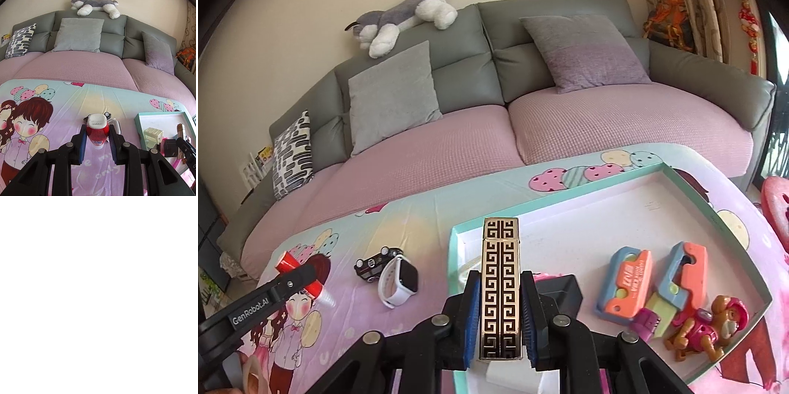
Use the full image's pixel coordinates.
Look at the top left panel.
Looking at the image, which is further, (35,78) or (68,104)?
(35,78)

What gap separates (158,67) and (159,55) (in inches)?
4.32

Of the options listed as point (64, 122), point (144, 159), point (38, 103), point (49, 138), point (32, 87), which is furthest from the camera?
point (32, 87)

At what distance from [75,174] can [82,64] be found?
0.505m

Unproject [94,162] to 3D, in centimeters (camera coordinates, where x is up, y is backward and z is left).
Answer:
(-14.5, -17.2, 0.8)

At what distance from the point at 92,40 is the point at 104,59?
22.1 centimetres

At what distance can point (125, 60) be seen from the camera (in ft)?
2.673

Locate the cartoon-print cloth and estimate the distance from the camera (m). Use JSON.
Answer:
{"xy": [67, 105], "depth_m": 0.271}

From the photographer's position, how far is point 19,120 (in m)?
0.197

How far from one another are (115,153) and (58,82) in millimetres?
352

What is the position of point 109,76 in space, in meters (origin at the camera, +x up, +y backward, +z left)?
(0.112, -0.458, -0.057)

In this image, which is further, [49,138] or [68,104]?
[68,104]

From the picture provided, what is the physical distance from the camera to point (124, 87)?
434 millimetres

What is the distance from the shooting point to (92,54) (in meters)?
0.636

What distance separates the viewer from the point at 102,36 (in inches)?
29.35

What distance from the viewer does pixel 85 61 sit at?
0.529 meters

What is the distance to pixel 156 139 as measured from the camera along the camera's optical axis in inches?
6.96

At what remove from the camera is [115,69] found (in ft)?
1.744

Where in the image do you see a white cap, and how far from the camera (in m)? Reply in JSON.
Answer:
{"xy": [97, 120], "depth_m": 0.111}
